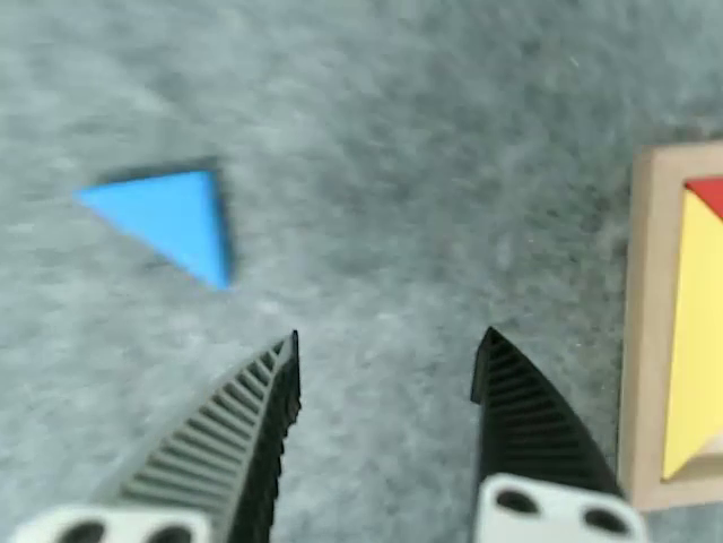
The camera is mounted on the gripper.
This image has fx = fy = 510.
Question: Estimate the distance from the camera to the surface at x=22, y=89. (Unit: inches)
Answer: 5.2 inches.

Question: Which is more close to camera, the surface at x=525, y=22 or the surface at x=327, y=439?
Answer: The surface at x=525, y=22.

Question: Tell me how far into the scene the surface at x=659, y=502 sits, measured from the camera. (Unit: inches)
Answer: 6.3 inches.

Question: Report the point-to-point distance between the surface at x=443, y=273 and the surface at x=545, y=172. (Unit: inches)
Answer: 1.5 inches.

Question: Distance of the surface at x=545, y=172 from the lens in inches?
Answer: 5.5 inches.

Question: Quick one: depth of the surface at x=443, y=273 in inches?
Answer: 5.8 inches.

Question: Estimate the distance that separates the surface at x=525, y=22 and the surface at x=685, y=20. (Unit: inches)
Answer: 1.6 inches.

